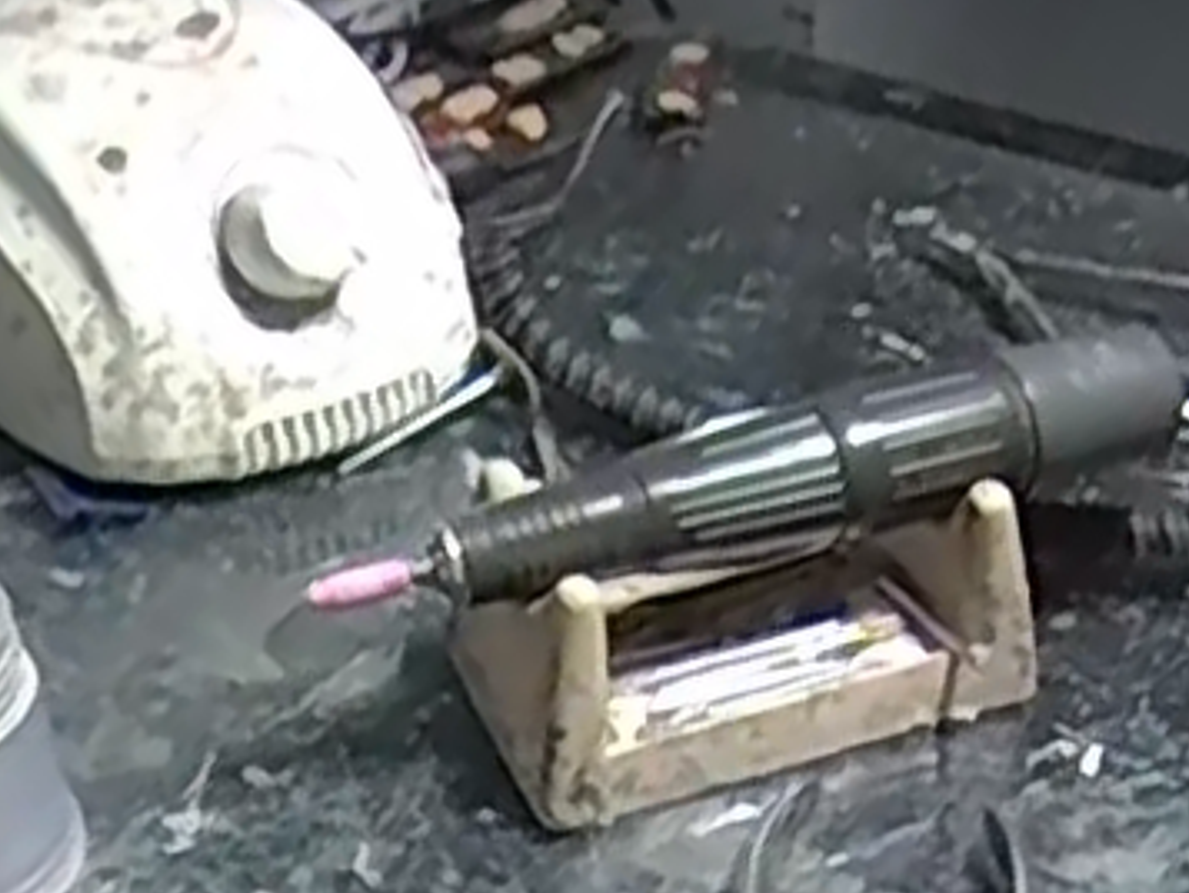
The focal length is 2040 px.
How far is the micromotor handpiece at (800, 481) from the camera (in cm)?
37.0
